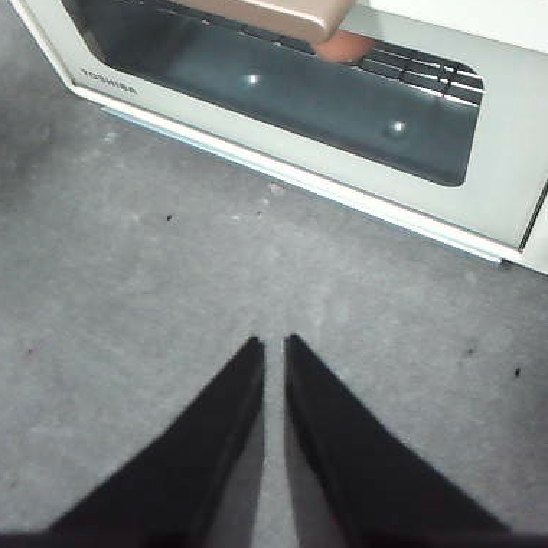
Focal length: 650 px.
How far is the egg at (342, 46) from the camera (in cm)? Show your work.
True size ≈ 2.4 cm
Opposite edges: (315, 46), (372, 46)
Apparent size = 372 − 315 = 57 px
Distance = focal length × true size ÷ apparent size = 650 × 2.4 ÷ 57 = 27.4 cm
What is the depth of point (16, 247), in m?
0.408
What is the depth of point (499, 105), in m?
0.245
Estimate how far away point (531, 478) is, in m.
0.304
